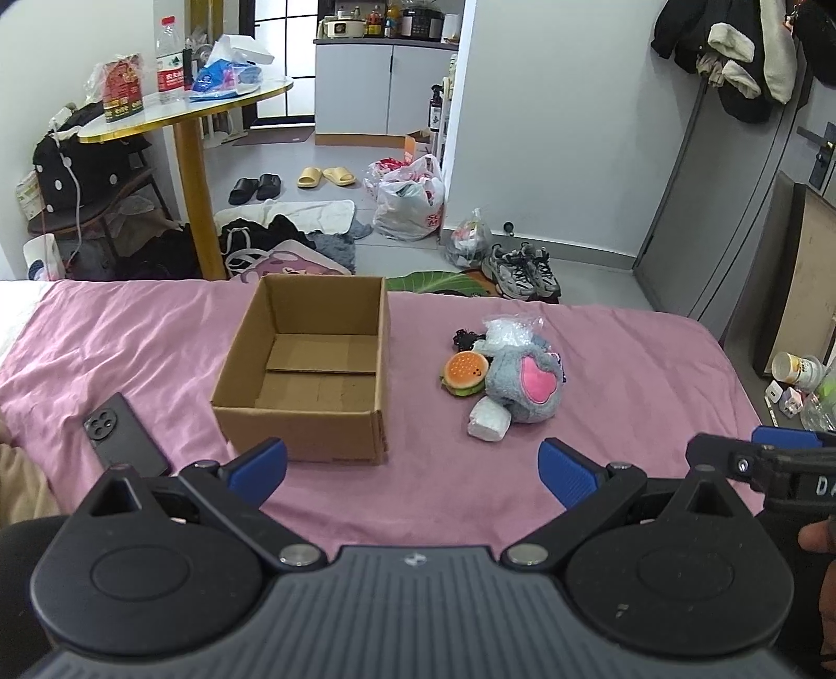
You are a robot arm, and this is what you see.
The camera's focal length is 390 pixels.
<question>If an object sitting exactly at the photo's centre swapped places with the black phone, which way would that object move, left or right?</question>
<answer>Left</answer>
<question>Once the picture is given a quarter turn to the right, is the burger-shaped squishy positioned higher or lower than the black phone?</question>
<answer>Lower</answer>
